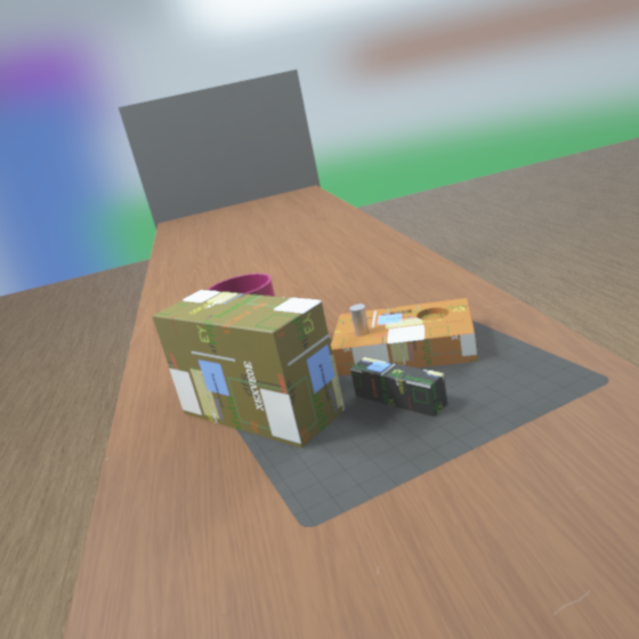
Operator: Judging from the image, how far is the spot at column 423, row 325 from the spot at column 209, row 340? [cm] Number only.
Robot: 23.6
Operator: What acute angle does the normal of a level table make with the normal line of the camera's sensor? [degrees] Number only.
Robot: 68
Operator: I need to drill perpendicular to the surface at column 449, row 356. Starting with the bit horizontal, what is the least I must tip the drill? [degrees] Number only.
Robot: 0
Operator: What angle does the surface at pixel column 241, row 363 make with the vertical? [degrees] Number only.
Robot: 0
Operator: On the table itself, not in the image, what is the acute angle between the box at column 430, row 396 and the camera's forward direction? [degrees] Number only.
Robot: 43
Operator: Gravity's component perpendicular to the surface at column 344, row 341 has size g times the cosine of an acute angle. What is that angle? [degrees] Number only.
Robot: 1
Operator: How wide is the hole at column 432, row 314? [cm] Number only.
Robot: 3.7
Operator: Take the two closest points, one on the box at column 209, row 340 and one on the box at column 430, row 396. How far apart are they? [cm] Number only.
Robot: 2.5
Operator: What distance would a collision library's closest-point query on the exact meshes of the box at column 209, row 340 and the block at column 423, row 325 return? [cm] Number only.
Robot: 5.4
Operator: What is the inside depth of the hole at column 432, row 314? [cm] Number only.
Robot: 0.8
